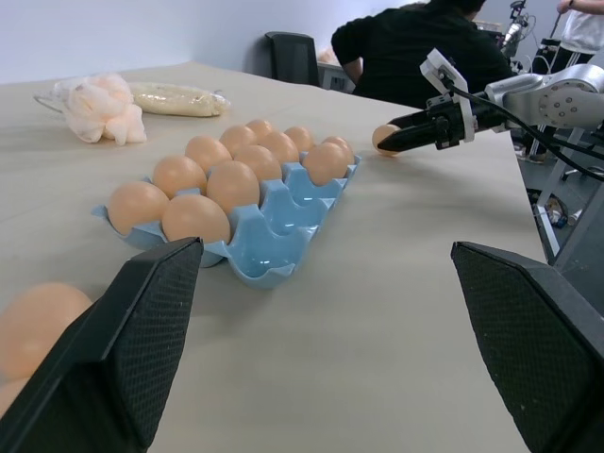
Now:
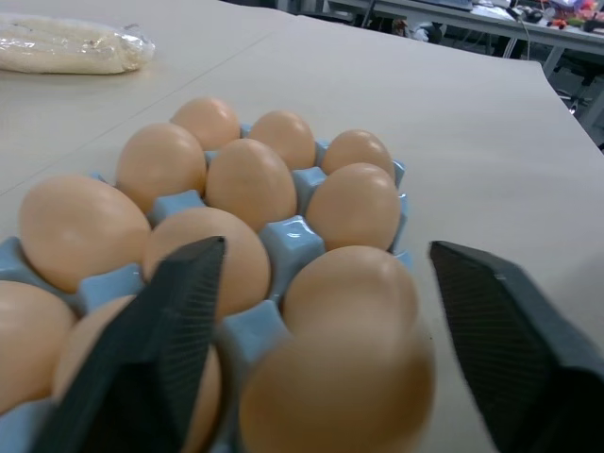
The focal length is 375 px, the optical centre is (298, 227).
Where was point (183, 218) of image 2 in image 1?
[249, 149]
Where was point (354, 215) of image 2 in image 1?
[323, 162]
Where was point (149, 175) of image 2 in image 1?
[233, 144]
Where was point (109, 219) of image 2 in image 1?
[219, 151]
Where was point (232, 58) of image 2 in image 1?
[279, 113]
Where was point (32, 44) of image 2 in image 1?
[165, 98]
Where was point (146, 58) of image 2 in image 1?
[225, 108]
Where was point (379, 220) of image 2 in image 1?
[335, 165]
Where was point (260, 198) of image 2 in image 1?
[282, 153]
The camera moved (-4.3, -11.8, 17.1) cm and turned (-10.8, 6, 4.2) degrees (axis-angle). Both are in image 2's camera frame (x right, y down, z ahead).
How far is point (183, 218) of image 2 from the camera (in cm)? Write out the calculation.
Same point in image 1: (249, 149)
Lens distortion: small
With the camera's turn undone = (249, 149) rotated by (10.8, -6, -4.2) degrees = (195, 74)
Shift in y = 74 - 218 = -144 px
Pixels from centre = 74 - 227 = -153 px
Depth = (focal length * move down - pixels from centre * move ahead) / shift = (375 * (-11.8) - (-153) * 17.1) / (-144) = (-4425 - (-2616.3)) / (-144) = -1808.7 / (-144) = 12.6 cm
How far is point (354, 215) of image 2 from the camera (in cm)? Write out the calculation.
Same point in image 1: (323, 162)
Lens distortion: small
With the camera's turn undone = (323, 162) rotated by (10.8, -6, -4.2) degrees = (276, 86)
Shift in y = 86 - 215 = -129 px
Pixels from centre = 86 - 227 = -141 px
Depth = (focal length * move down - pixels from centre * move ahead) / shift = (375 * (-11.8) - (-141) * 17.1) / (-129) = (-4425 - (-2411.1)) / (-129) = -2013.9 / (-129) = 15.6 cm
